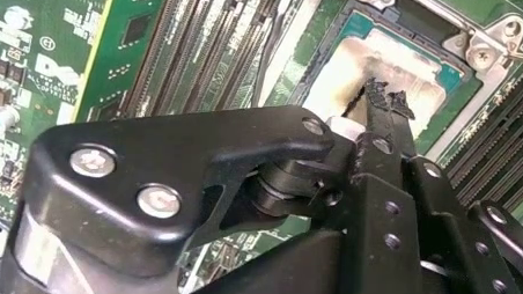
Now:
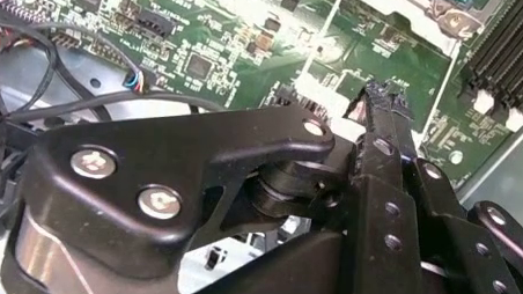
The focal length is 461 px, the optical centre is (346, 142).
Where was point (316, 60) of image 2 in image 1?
hidden
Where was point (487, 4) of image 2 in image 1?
hidden
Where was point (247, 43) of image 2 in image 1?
hidden
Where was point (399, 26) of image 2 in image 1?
hidden
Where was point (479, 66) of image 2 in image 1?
hidden
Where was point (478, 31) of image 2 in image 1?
hidden
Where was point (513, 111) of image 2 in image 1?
hidden
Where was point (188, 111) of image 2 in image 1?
hidden
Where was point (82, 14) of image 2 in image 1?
out of view
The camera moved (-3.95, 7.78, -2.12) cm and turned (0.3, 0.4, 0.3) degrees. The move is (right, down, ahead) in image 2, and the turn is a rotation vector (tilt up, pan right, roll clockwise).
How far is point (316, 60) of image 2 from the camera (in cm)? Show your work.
Match in image 1: hidden, so can't triangulate
Estimated depth ≈ 23.1 cm
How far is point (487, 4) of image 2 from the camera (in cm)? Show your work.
Match in image 1: hidden, so can't triangulate
Estimated depth ≈ 21.3 cm
